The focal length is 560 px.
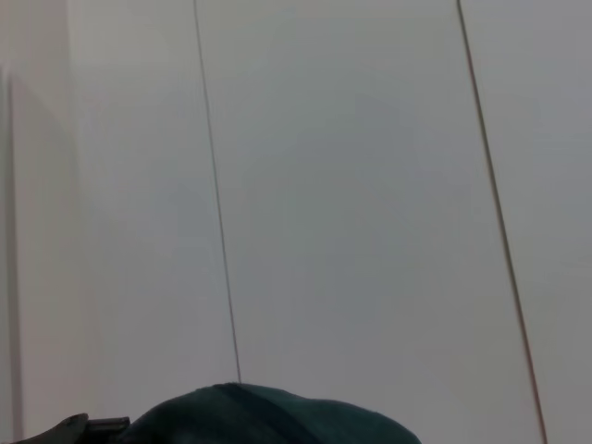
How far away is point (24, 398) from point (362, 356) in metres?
0.811

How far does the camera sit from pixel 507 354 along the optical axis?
44.0cm

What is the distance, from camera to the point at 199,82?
0.732 meters

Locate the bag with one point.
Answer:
(268,416)

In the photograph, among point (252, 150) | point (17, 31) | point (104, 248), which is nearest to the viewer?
point (252, 150)

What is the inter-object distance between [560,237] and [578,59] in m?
0.130

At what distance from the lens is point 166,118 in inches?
30.74

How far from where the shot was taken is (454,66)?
480 millimetres

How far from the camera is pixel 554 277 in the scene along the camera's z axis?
417mm

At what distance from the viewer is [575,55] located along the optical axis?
0.413 meters

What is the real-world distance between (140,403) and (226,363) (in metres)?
0.200

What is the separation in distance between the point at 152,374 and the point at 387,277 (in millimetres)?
416

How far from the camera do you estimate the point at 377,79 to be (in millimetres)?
535

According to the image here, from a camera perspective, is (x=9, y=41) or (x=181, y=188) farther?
(x=9, y=41)

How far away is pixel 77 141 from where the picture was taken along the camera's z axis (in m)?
0.958

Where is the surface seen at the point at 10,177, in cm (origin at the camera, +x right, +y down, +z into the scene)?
(-59.9, -9.5, 116.1)

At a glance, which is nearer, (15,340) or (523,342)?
(523,342)

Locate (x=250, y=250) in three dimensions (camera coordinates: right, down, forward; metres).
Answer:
(-0.061, 0.031, 0.653)
